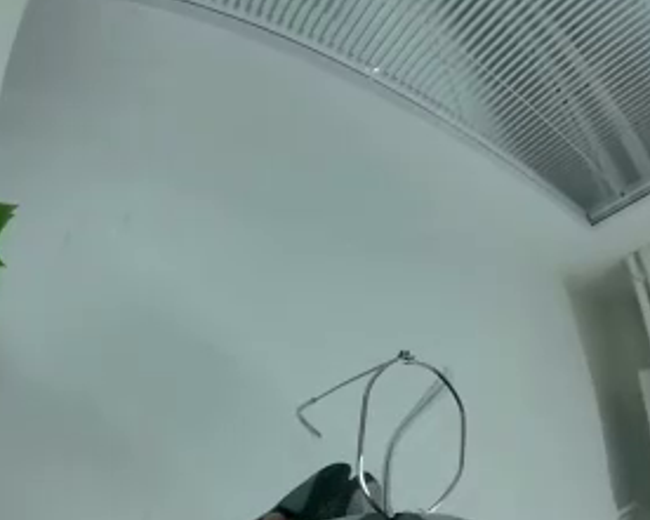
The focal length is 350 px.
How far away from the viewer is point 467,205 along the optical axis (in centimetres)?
104.3

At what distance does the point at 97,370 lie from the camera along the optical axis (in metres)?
0.502

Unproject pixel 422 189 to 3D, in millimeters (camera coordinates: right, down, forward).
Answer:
(271, -208, 998)

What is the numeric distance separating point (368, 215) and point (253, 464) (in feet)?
2.113

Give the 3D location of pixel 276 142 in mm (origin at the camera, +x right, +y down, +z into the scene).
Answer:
(-117, -279, 865)

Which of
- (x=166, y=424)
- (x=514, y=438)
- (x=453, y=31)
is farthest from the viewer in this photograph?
(x=514, y=438)

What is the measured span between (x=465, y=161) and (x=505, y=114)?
0.160 meters

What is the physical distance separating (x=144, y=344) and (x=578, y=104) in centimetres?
107.3

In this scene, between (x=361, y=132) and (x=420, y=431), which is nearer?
(x=420, y=431)

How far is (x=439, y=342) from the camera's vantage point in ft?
2.732

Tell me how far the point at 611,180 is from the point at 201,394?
1291 millimetres

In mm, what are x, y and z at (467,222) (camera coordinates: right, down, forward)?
(455, -135, 1105)

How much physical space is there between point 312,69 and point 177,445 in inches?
28.69

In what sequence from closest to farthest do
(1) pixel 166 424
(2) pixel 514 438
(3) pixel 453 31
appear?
1. (1) pixel 166 424
2. (3) pixel 453 31
3. (2) pixel 514 438

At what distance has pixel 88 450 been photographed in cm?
43.7

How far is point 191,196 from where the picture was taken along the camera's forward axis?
719mm

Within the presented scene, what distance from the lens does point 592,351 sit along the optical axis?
1.251 meters

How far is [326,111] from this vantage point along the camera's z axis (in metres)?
0.801

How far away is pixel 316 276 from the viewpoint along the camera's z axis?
2.495 feet

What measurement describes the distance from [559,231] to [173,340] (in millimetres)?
1242

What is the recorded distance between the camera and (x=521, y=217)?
1074 mm

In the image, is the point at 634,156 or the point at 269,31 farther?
the point at 634,156
